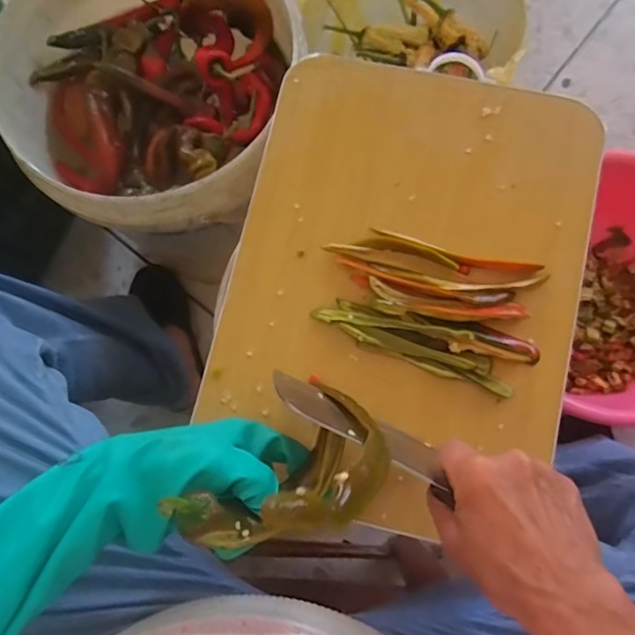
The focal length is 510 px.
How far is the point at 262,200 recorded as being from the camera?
0.46 metres

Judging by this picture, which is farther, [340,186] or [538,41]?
[538,41]

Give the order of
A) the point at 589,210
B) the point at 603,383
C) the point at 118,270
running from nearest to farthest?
the point at 589,210 < the point at 603,383 < the point at 118,270

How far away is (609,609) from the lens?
0.26 metres

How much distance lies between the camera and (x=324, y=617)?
349 mm

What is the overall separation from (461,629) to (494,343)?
22.2cm

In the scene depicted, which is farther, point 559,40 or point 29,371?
point 559,40

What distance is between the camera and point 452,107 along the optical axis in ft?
1.53

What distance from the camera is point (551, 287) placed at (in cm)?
42.9

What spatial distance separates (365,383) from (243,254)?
154 millimetres

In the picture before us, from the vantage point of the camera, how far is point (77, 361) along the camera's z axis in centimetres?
51.5

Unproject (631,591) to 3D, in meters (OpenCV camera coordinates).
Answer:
(0.218, 0.190, 0.349)

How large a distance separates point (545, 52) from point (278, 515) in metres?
0.92

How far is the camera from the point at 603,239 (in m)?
0.82

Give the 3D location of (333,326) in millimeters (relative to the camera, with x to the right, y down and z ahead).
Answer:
(13, 7, 434)

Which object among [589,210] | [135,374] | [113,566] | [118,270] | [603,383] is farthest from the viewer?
[118,270]

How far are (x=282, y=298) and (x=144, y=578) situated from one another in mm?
244

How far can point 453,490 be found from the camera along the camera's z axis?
30.6 centimetres

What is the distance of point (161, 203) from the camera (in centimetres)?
49.0

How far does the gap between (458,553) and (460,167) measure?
31.9 centimetres

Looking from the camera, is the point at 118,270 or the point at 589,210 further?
the point at 118,270

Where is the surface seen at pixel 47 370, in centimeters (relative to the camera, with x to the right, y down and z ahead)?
(-22.4, 4.4, 42.7)

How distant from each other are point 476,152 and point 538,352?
18.4 centimetres
